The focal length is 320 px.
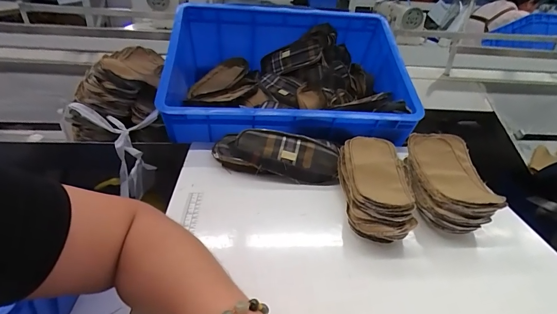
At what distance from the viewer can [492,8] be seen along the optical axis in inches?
86.22

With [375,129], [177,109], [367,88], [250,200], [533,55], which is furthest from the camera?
[533,55]

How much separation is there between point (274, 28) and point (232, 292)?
2.284ft

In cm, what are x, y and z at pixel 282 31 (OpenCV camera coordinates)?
(1.1, -31.9, 82.2)

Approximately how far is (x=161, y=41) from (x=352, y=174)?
666 mm

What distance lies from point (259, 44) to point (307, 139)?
0.412m

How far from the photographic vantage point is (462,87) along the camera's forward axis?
3.373ft

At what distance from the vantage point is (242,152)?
544 mm

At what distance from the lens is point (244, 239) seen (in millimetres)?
464

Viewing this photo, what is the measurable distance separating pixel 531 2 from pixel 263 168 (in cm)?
247.7

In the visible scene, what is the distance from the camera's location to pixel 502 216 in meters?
0.430

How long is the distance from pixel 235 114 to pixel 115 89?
9.30 inches

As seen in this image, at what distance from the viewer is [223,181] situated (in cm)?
53.9

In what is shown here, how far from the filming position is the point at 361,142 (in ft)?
1.862

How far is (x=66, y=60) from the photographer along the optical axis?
2.953 feet

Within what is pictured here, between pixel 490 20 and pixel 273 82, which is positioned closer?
pixel 273 82

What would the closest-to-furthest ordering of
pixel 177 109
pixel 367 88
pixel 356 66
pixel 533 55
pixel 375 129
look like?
pixel 177 109
pixel 375 129
pixel 367 88
pixel 356 66
pixel 533 55

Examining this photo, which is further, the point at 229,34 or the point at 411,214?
the point at 229,34

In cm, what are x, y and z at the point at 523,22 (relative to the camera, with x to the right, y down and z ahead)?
(114.5, -62.6, 151.6)

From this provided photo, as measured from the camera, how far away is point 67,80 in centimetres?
83.5

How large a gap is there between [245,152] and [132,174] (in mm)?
247

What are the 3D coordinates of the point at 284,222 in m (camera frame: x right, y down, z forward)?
(0.009, 0.096, 0.475)
